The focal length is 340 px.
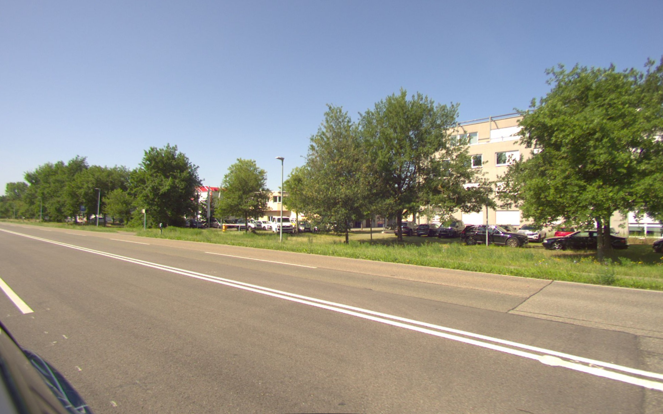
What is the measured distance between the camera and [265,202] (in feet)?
108

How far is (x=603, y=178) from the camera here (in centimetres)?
1426

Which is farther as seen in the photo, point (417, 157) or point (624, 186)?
point (417, 157)

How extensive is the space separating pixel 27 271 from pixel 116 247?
787cm

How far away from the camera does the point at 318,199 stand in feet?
86.1

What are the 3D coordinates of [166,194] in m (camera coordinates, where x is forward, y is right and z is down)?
(43.25, -20.10, -1.35)

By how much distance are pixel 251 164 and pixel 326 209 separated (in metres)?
52.9

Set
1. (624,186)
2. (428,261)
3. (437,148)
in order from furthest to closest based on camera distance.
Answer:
(437,148) → (624,186) → (428,261)

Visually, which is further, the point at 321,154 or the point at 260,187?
the point at 260,187

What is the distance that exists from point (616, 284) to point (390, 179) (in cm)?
2272

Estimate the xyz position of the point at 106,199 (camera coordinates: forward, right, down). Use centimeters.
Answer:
(5437, -3477, -96)

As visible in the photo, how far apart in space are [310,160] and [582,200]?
48.9 feet

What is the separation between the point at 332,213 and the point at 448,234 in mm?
16174

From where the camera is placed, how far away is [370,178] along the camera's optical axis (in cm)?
2403

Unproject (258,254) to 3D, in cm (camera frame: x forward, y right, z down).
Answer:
(1404, -277, 193)

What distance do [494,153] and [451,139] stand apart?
49.9 feet

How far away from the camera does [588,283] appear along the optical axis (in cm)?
830

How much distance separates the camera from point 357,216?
2408 centimetres

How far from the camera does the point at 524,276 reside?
30.8ft

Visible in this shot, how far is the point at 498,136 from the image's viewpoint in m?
41.0

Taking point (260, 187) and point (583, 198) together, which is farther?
point (260, 187)

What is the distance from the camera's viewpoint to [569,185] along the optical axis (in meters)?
14.1

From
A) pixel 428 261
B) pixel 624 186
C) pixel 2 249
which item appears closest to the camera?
pixel 428 261
